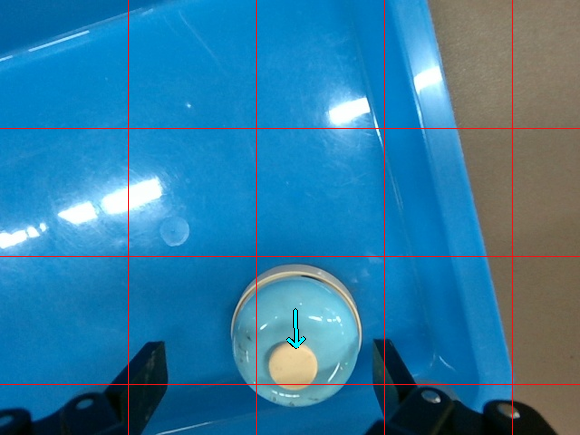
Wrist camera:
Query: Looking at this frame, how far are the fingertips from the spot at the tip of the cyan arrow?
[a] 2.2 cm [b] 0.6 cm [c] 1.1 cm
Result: [a] 2.2 cm
